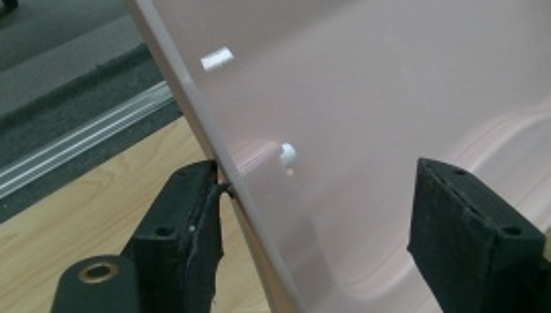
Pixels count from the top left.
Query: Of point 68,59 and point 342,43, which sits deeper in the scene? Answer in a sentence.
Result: Point 68,59, it's more distant.
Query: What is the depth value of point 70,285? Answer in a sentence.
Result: It's 6.2 centimeters away.
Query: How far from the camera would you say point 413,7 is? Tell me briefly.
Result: Somewhere near 17.9 centimeters.
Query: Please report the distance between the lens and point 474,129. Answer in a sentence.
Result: I'd say 19.4 centimeters.
